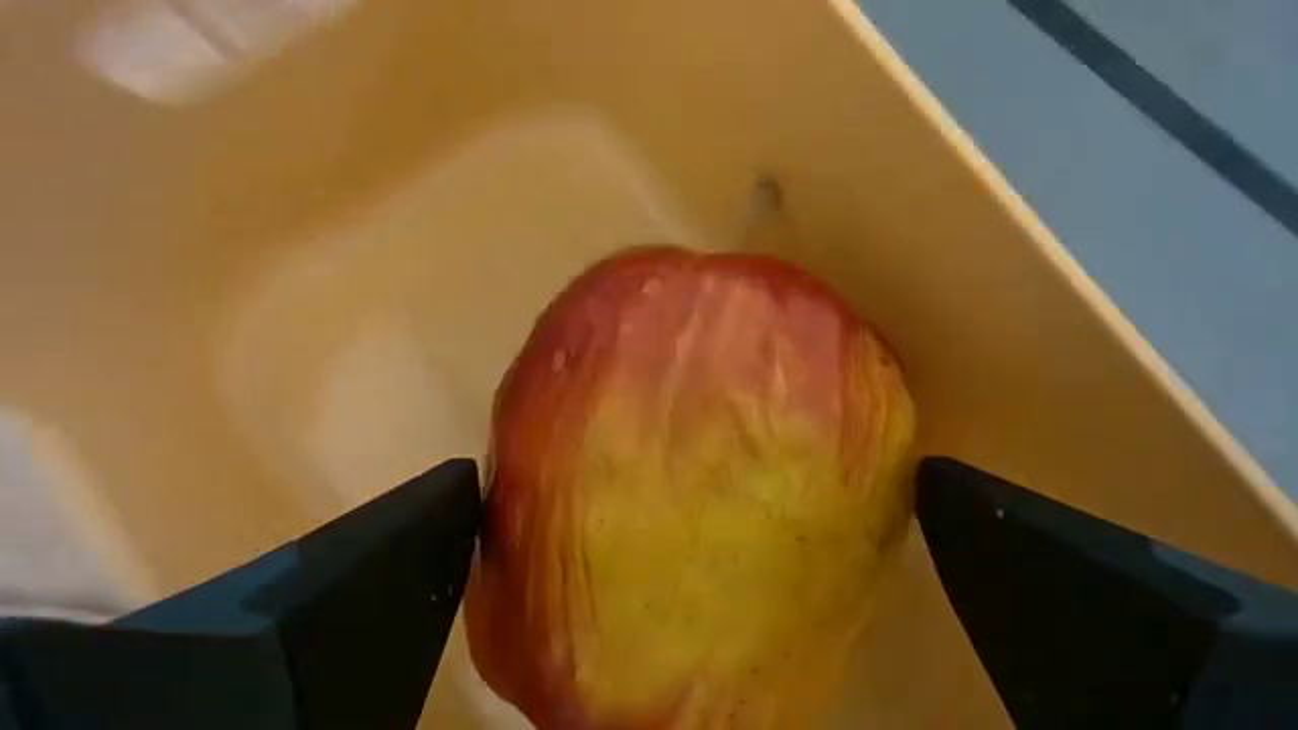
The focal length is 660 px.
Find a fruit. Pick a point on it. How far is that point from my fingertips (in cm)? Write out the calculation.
Where the fingertips would meet: pixel (709, 481), depth ≈ 10.9 cm
Fruit: pixel (704, 414), depth ≈ 9.5 cm
Forward = object depth − fingertip depth = 9.5 − 10.9 = -1.4 cm
Right of the fingertips ≈ -0.2 cm
Down from the fingertips ≈ -1.2 cm
Total distance = √(forward² + right² + down²) = √((-1.4)² + (-0.2)² + (-1.2)²) = 1.9 cm
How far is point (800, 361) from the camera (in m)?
0.100
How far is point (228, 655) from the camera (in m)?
0.049
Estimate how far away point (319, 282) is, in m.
0.159
